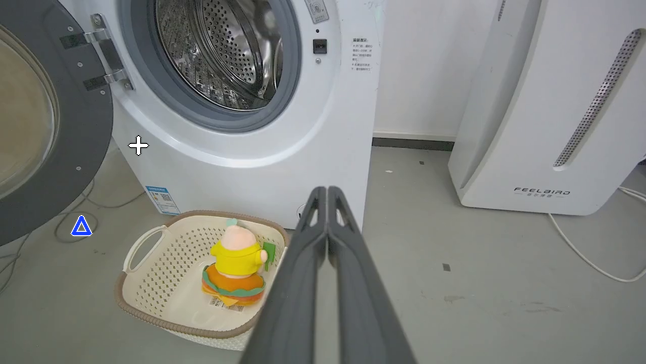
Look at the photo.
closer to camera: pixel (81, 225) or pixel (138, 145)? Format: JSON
{"value": "pixel (138, 145)"}
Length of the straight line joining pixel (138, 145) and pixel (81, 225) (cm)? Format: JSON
{"value_cm": 44.4}
